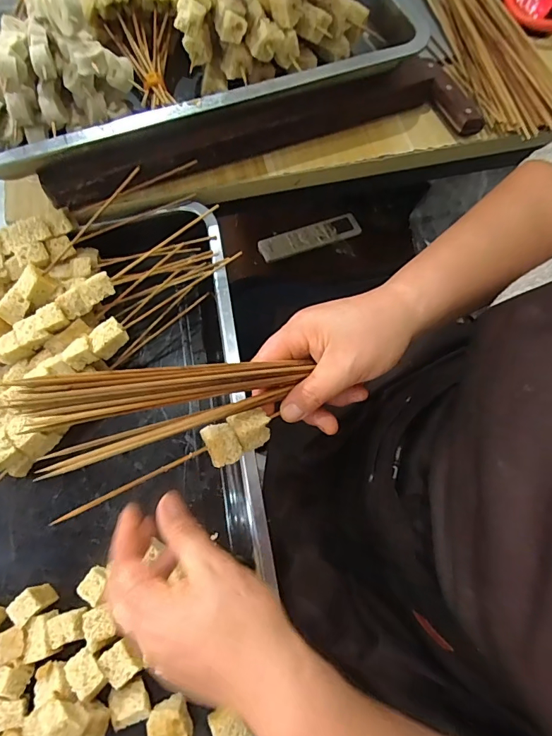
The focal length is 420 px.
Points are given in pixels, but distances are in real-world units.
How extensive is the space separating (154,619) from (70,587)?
7.34 inches

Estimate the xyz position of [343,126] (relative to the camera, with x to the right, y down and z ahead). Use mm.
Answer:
(76, -281, 495)

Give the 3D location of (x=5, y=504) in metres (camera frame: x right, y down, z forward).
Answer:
(-0.269, 0.136, 0.398)

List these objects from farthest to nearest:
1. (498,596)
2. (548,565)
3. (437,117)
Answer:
(437,117) > (498,596) > (548,565)

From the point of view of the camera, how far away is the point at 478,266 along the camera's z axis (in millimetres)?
320

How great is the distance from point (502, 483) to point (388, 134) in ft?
1.394

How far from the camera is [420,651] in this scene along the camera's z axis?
0.421 meters

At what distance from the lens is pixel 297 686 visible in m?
0.232

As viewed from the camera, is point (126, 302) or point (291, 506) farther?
point (291, 506)

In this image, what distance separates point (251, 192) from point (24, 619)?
1.562ft

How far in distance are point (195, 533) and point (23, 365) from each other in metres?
0.259

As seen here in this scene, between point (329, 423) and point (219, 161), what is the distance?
32.3 cm

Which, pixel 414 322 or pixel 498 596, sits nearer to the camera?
pixel 498 596

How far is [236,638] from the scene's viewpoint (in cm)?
23.9

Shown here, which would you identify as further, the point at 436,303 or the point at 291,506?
the point at 291,506

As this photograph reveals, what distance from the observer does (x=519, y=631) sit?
23.5 centimetres

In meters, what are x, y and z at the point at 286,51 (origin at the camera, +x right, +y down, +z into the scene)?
(0.009, -0.318, 0.422)

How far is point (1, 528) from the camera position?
39.0cm

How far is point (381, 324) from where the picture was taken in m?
0.307

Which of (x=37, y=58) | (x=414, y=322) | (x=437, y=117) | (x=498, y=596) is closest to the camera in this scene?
(x=498, y=596)

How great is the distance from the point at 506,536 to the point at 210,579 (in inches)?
6.88

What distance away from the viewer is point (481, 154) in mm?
531

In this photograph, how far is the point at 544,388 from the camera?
236 mm
